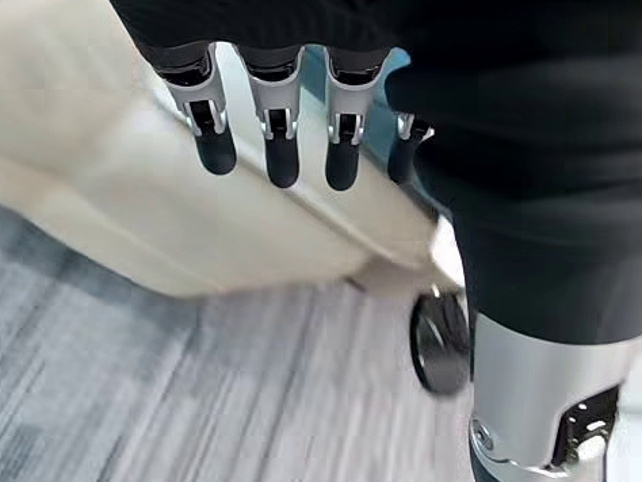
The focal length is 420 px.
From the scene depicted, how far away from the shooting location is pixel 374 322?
1015mm

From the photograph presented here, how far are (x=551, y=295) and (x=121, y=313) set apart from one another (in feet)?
2.22

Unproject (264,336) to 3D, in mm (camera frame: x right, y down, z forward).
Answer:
(-111, 188, 816)

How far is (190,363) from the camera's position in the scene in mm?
703

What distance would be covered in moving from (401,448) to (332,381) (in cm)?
29.0

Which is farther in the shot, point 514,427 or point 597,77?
point 514,427

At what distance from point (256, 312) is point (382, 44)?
775 millimetres

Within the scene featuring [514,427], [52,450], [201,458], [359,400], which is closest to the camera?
[514,427]

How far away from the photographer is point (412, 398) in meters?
1.08

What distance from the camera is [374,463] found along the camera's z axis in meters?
0.96

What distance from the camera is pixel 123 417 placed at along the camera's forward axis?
2.007 feet

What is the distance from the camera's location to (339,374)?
3.033ft

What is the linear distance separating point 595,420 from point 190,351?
71.1cm

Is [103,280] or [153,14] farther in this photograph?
[103,280]

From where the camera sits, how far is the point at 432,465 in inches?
43.26

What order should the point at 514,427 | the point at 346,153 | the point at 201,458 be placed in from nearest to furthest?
the point at 514,427
the point at 346,153
the point at 201,458

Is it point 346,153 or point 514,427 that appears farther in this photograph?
point 346,153

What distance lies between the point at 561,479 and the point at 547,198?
55mm

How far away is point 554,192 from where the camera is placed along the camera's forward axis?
5.3cm

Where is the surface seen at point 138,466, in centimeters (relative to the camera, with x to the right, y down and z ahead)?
(-27.3, 33.8, 61.4)

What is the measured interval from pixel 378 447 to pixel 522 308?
3.387 ft

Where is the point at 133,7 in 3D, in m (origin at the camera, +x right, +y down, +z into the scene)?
(-0.035, -0.044, 0.082)

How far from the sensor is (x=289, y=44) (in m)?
0.08
